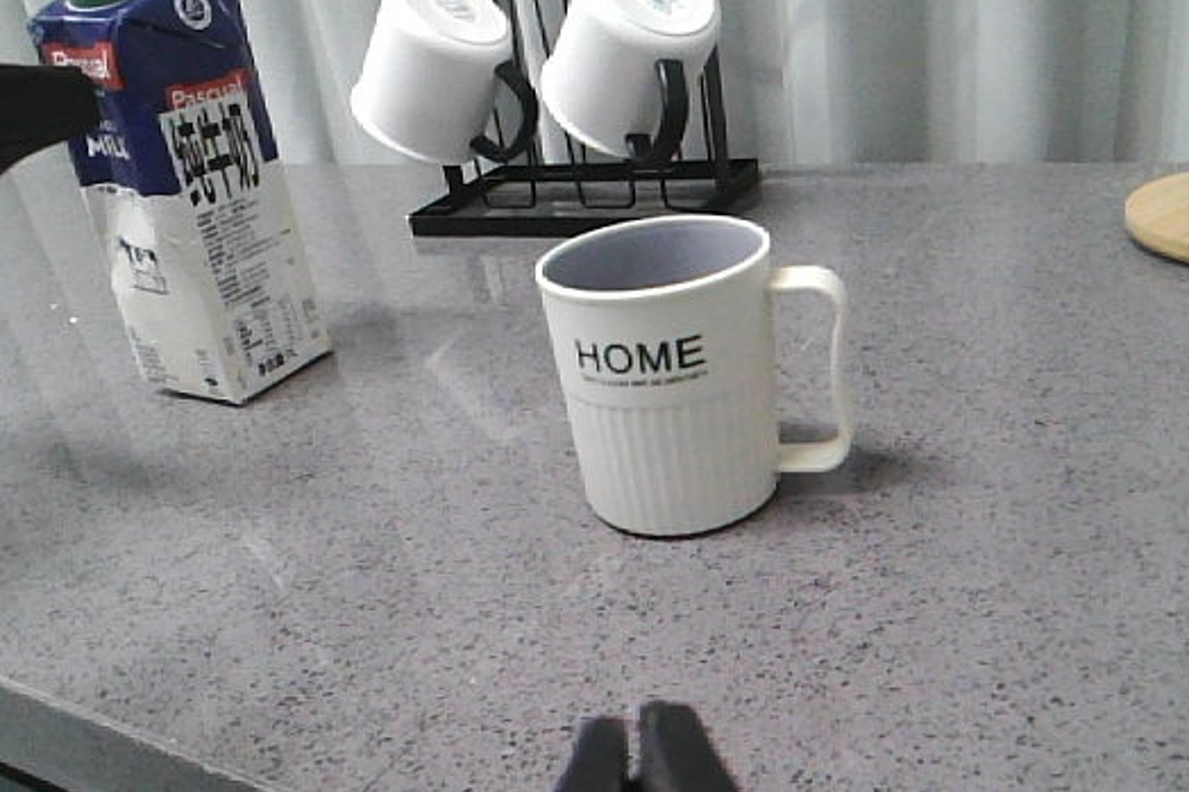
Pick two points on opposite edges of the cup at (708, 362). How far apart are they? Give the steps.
Physical size ≈ 11.0 cm
Edge pixels: (674, 216), (745, 519)
Size in the image = √((745 - 674)² + (519 - 216)²) = 311 px
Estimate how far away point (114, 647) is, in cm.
39.2
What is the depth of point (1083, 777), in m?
0.27
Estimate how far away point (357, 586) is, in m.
0.40
